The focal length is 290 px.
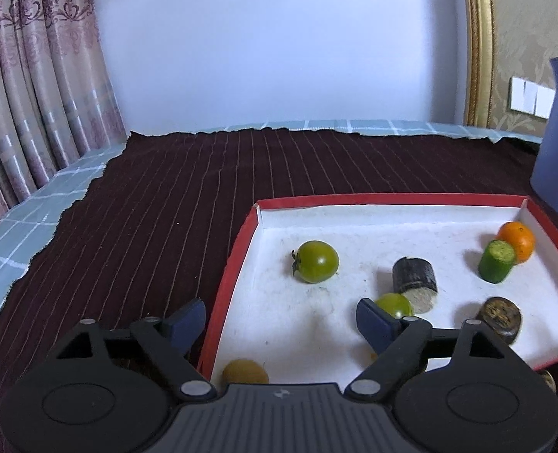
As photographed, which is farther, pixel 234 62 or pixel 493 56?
pixel 234 62

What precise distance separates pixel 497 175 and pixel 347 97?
53.4 centimetres

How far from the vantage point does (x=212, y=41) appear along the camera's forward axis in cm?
75.3

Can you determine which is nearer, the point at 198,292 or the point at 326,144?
the point at 198,292

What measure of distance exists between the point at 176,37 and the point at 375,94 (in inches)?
25.94

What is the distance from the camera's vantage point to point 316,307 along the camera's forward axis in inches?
8.50

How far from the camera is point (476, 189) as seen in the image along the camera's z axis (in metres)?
0.32

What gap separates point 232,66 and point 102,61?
0.57m

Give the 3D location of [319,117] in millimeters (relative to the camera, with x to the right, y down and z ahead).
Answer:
(122, -333, 832)

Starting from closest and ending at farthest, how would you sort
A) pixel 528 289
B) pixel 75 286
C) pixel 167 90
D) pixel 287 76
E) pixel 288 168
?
pixel 528 289, pixel 75 286, pixel 288 168, pixel 287 76, pixel 167 90

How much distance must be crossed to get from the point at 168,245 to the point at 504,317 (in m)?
0.32

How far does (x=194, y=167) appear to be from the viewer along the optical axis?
0.46 meters

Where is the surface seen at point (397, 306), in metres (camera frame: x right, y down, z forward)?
(0.076, 0.051, 0.170)

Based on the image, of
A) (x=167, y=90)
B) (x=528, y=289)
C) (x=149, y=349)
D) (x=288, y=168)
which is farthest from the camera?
(x=167, y=90)

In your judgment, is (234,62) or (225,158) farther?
(234,62)

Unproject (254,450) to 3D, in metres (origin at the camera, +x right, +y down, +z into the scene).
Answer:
(-0.005, 0.041, 0.041)

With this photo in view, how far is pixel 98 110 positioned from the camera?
93.9 centimetres

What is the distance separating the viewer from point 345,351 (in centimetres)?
18.2

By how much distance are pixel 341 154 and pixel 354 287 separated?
0.26 metres

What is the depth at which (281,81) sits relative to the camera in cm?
79.3

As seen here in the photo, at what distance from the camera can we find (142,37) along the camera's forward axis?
771mm

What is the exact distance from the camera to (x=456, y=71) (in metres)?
0.62

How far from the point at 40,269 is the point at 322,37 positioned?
83.3 centimetres
